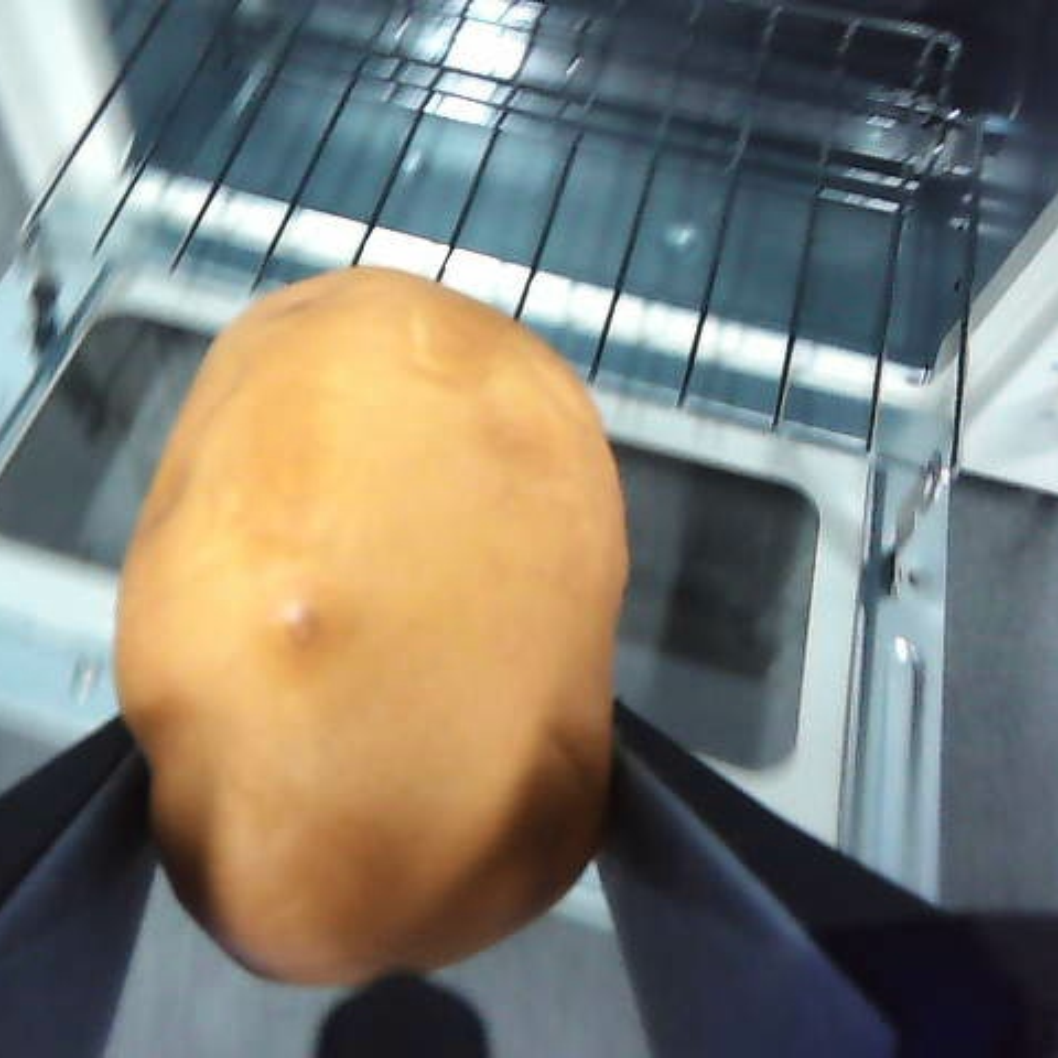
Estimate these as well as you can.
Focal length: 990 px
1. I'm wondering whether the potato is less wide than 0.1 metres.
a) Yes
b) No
a
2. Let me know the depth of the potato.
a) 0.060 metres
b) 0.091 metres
b
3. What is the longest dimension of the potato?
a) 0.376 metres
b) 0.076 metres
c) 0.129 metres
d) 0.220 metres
b
